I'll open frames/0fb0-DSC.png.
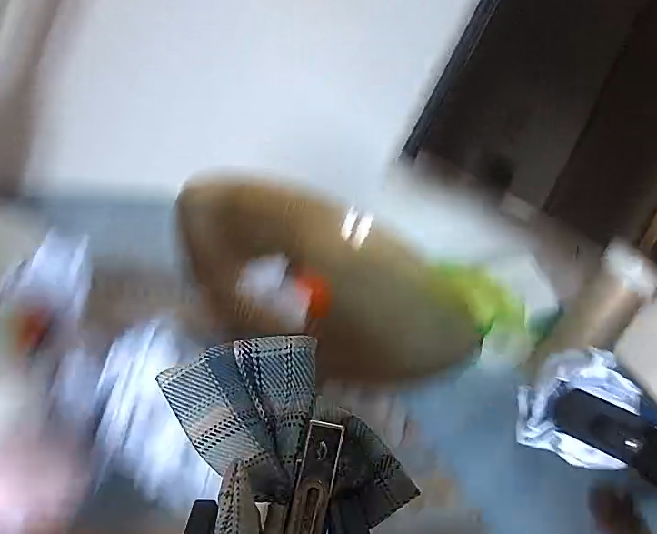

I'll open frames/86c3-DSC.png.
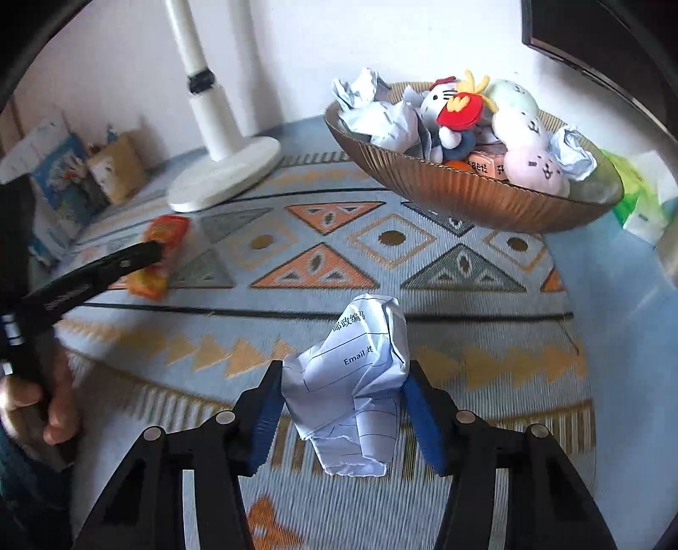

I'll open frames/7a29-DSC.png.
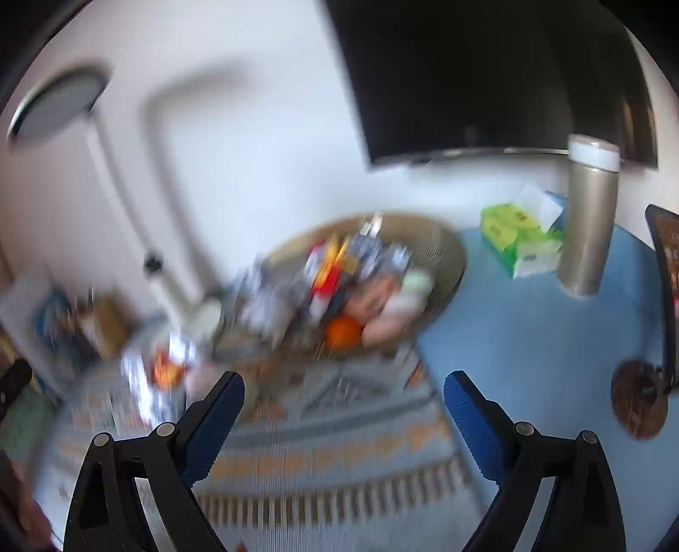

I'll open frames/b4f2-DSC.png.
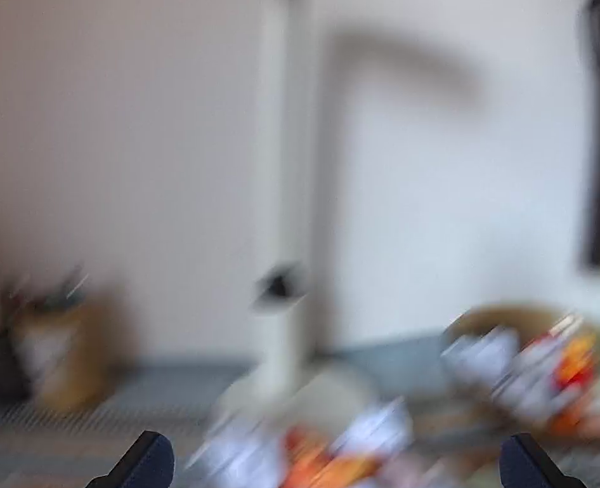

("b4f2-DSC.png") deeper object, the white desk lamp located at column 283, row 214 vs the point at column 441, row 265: the point at column 441, row 265
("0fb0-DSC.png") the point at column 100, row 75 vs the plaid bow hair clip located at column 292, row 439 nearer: the plaid bow hair clip located at column 292, row 439
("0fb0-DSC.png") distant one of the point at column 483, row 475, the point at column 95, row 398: the point at column 483, row 475
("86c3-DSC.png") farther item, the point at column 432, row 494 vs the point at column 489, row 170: the point at column 489, row 170
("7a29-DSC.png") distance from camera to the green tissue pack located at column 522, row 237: 28.8 cm
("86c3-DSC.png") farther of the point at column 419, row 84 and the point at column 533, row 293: the point at column 419, row 84
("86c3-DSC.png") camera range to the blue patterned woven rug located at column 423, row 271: 16.4 cm
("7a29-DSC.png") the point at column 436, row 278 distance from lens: 29.1 cm
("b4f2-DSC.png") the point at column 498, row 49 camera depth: 38.9 cm
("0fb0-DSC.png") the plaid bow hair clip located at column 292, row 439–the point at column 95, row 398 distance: 12.5 cm
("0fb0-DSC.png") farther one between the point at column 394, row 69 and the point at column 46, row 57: the point at column 394, row 69
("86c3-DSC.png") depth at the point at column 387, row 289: 16.0 cm
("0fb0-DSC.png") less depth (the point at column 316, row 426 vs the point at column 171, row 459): the point at column 316, row 426
